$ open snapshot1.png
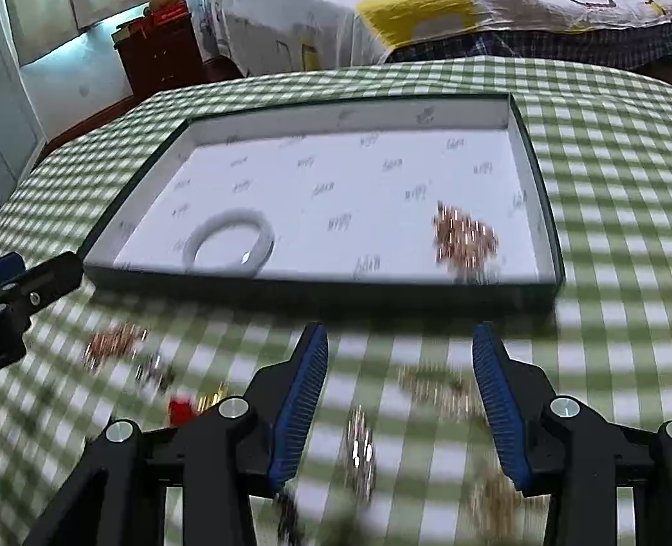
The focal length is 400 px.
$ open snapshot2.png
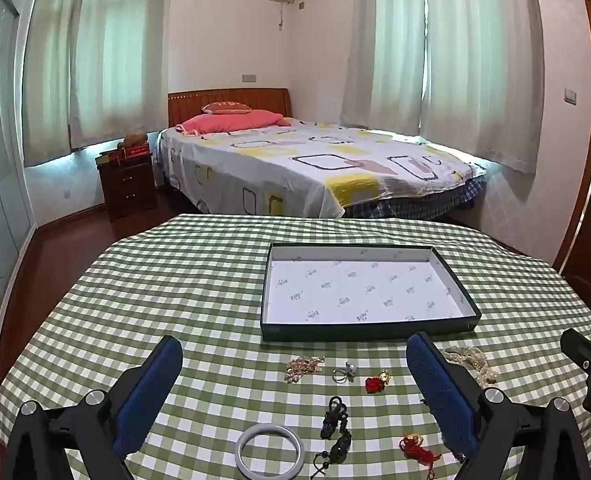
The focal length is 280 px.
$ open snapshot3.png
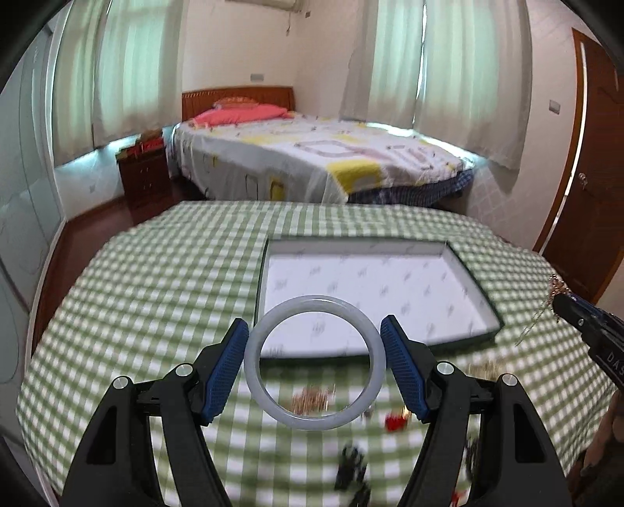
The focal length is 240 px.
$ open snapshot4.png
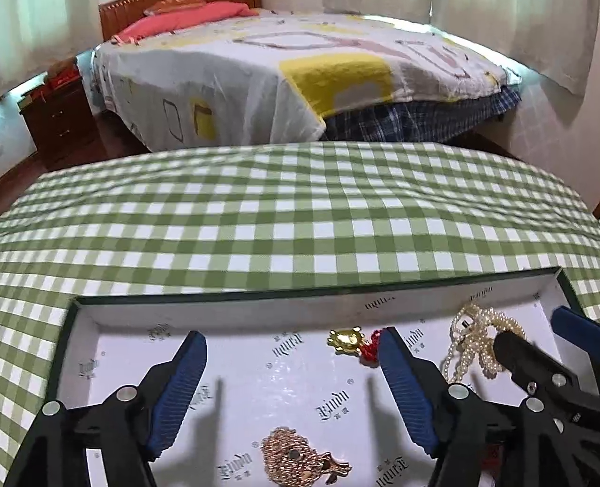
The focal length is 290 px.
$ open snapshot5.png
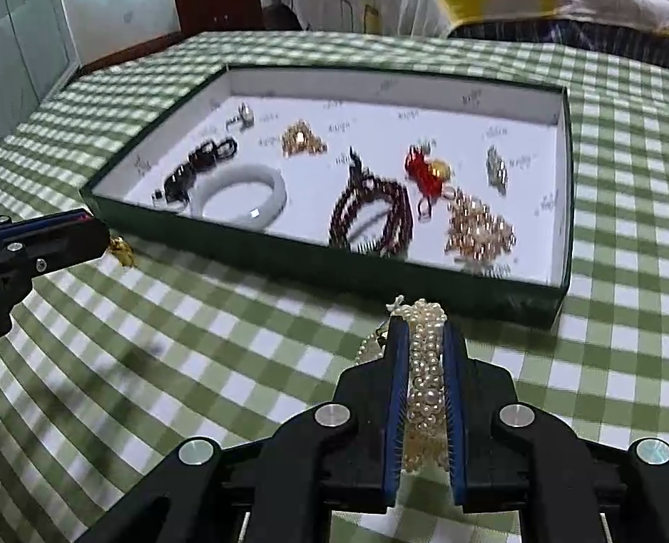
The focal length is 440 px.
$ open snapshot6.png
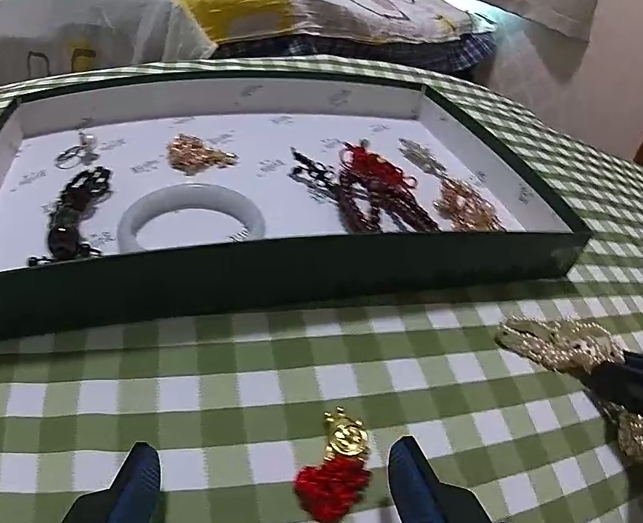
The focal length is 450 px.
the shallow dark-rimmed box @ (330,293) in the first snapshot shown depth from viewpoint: 20.4 centimeters
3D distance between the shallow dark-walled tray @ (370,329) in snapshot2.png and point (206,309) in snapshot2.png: 24.4 centimeters
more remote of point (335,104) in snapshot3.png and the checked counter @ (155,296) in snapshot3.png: point (335,104) in snapshot3.png
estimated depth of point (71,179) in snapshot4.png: 31.9 centimeters
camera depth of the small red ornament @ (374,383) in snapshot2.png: 28.4 centimeters
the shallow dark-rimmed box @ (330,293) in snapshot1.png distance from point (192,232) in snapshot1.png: 15.6 centimeters
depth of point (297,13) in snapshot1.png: 70.4 centimeters
